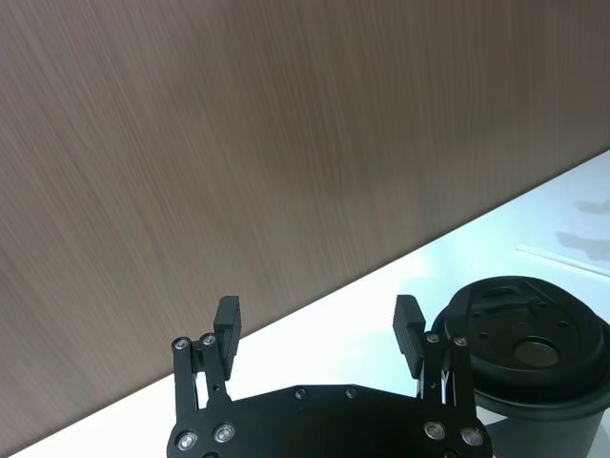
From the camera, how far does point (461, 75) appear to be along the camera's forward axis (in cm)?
43.9

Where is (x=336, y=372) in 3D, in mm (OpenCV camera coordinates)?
(29, 127, 337)

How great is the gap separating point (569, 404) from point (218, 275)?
304 mm

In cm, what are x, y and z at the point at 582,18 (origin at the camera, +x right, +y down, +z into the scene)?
(37.0, -28.2, 49.4)

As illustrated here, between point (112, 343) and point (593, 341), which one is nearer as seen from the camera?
point (593, 341)

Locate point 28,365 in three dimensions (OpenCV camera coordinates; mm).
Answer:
(-248, 121, 333)

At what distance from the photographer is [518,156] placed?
1.714 feet

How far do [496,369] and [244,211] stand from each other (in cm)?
26.5

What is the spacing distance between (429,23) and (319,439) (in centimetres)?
42.7

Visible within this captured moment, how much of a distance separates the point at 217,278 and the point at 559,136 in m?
0.53

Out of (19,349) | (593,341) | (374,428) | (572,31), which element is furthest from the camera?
(572,31)

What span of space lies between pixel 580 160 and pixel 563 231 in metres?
0.23

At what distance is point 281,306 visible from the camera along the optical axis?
0.43 metres

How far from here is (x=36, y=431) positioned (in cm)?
35.5

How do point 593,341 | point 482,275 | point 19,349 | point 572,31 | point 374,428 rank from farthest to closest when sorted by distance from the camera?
point 572,31
point 482,275
point 19,349
point 593,341
point 374,428

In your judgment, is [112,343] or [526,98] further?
[526,98]

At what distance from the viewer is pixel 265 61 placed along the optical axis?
34.1 cm

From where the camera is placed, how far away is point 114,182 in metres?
0.32

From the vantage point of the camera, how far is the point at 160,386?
0.38m

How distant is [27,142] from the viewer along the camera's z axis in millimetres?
285

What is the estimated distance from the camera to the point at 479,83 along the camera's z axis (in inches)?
17.89

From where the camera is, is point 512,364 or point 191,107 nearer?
point 512,364

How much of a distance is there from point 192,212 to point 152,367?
0.17 metres
